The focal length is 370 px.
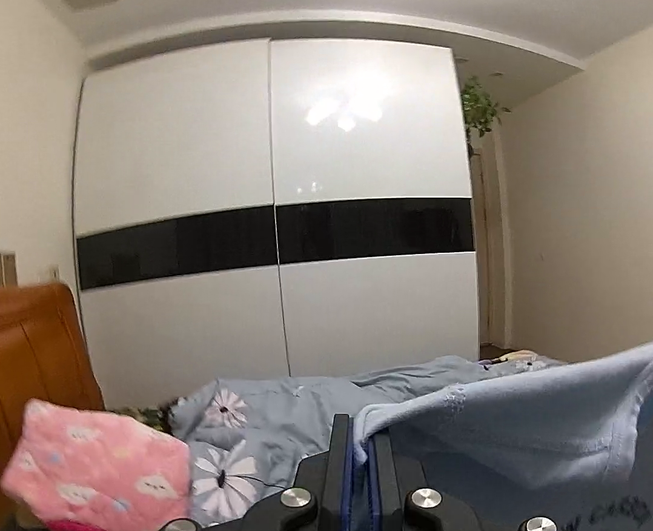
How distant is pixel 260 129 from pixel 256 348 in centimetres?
109.7

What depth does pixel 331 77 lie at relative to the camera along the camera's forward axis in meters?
1.85

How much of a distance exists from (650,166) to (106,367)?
3.39 m

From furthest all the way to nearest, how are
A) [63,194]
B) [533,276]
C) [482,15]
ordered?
[533,276] > [482,15] > [63,194]

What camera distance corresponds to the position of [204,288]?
174.9cm

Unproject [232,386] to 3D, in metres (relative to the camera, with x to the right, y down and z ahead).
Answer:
(-0.289, 0.358, 1.064)

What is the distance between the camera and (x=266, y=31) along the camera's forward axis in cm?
188.6

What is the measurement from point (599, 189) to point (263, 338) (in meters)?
2.51

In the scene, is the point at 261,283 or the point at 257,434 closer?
the point at 257,434

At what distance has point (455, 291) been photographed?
6.335 ft

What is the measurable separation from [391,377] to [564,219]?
2.35 meters

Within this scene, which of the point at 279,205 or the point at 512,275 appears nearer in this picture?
the point at 279,205

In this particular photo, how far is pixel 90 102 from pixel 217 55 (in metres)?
0.75

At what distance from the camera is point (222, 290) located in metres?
1.76

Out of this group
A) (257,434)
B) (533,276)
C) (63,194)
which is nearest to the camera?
(257,434)

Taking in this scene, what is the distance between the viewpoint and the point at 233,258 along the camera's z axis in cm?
177.3

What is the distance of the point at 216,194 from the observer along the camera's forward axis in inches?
69.41

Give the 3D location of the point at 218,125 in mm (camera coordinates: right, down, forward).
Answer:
(-550, -728, 1764)

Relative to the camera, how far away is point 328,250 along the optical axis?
1.84 meters

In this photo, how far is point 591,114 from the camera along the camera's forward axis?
6.947 ft

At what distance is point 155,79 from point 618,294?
319.7 cm

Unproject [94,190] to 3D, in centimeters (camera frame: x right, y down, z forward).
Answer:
(-121.3, -43.9, 166.0)

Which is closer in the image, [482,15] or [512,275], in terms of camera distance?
[482,15]
